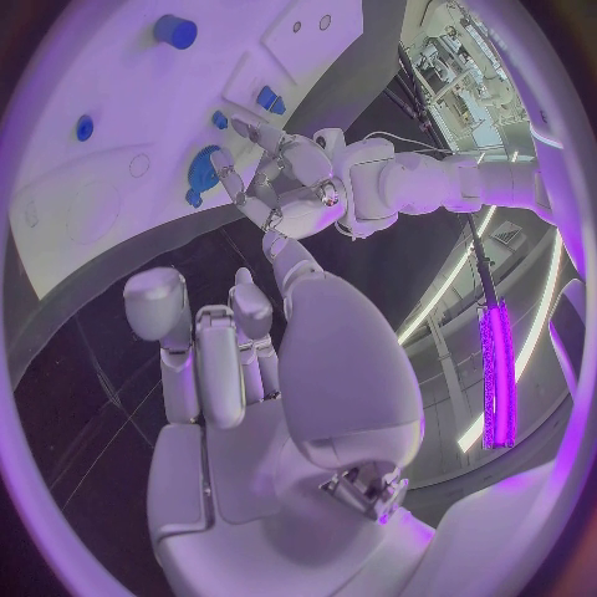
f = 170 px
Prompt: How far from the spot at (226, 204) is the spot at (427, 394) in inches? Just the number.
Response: 130.6

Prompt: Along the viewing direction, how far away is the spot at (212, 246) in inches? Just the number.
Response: 30.9

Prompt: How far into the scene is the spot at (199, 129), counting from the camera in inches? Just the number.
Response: 5.7

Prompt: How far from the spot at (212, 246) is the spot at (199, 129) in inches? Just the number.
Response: 27.9

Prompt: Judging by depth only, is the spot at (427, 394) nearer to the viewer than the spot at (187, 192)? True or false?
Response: False.

